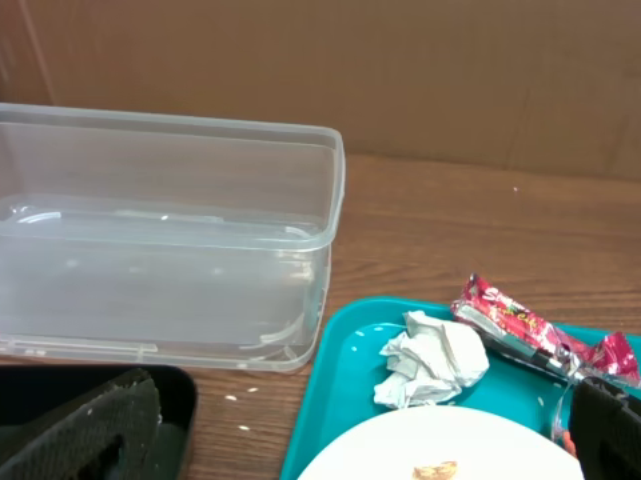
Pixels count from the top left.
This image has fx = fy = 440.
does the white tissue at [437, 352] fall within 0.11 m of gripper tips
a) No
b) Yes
a)

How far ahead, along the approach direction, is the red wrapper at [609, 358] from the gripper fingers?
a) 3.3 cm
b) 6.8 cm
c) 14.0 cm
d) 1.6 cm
c)

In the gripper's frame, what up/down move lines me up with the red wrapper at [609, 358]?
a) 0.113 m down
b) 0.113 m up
a)

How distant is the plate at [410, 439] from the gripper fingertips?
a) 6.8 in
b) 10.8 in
a)

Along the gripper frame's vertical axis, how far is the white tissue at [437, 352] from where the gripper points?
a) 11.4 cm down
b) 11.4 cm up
a)

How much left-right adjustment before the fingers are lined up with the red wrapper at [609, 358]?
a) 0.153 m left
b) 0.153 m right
b)

